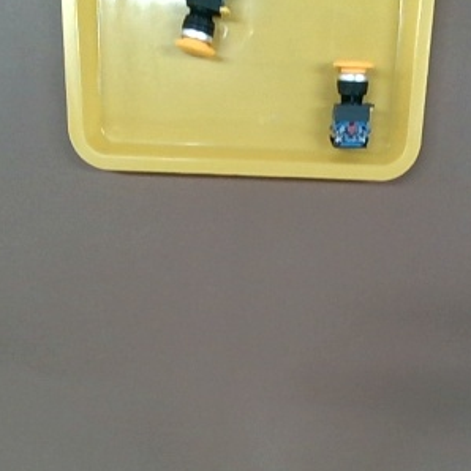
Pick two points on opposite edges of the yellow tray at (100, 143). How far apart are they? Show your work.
Physical size ≈ 33.6 cm
Edge pixels: (64, 43), (430, 43)
Size in pixels = 430 - 64 = 366 px
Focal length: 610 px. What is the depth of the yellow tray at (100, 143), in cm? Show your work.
Distance = focal length × physical size / size in pixels = 610 × 33.6 / 366 = 56.0 cm
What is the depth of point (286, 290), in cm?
64.4
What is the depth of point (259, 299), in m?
0.65
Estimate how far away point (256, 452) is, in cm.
69.6
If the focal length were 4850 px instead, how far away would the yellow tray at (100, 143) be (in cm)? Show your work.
Distance = focal length × physical size / size in pixels = 4850 × 33.6 / 366 = 445.2 cm
